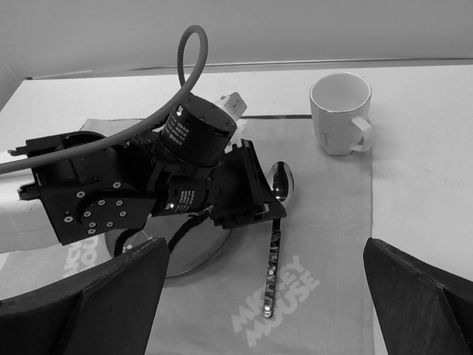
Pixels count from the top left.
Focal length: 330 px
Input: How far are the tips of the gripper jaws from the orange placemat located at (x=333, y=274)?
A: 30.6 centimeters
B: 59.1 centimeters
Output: A: 30.6 centimeters
